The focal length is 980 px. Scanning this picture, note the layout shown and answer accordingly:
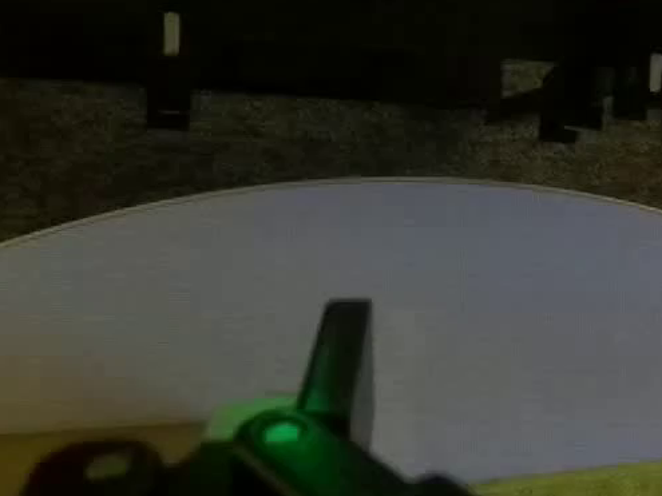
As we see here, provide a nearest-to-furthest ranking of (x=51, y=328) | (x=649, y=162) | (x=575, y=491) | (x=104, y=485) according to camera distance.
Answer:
(x=104, y=485) → (x=51, y=328) → (x=575, y=491) → (x=649, y=162)

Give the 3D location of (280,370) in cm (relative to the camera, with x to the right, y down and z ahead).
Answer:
(-2.5, 6.4, 52.1)

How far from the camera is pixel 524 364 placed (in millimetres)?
576

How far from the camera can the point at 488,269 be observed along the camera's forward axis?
566 mm

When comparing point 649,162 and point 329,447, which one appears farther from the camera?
point 649,162

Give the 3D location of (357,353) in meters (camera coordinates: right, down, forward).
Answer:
(0.004, 0.015, 0.139)

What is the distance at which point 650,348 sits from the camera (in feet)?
1.920

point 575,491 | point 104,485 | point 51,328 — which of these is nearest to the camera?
point 104,485

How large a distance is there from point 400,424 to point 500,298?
0.093 metres

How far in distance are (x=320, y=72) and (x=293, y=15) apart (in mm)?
39

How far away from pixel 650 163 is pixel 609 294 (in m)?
0.822

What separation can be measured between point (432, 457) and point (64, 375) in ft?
0.685

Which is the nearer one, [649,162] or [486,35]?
[486,35]

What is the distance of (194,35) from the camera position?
0.527 m

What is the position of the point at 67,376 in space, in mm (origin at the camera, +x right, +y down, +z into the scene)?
(-128, 63, 509)

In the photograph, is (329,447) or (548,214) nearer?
(329,447)

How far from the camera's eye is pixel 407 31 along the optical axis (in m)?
0.541

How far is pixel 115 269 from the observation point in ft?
1.665

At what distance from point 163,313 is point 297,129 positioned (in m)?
0.750

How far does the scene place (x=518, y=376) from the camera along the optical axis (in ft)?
1.890

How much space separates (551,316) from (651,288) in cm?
6.7

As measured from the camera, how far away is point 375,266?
526 millimetres

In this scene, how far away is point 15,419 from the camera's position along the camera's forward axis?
0.508m
